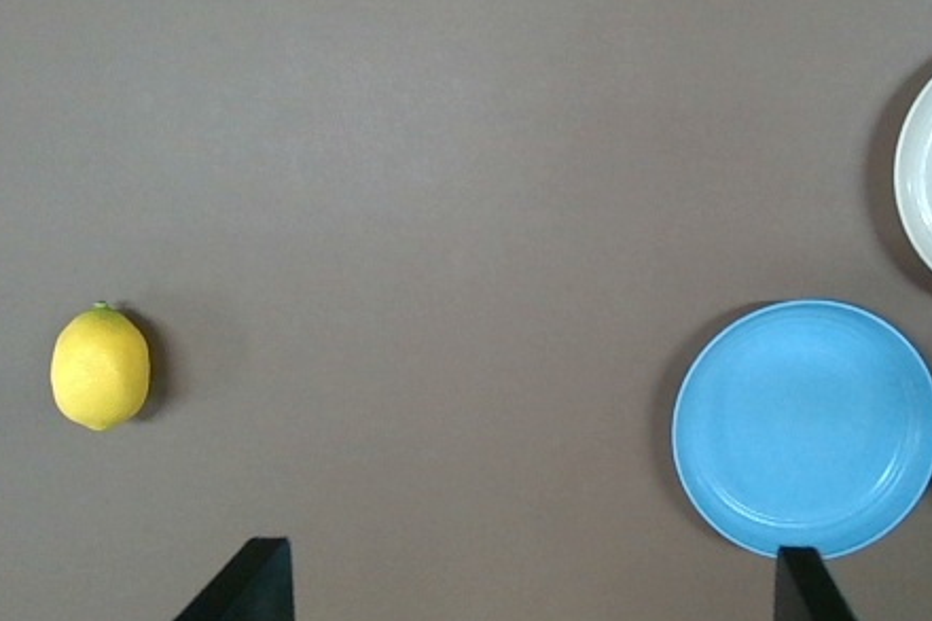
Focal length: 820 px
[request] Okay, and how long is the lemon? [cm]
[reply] 9.1 cm
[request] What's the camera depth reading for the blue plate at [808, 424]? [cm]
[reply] 61.8 cm
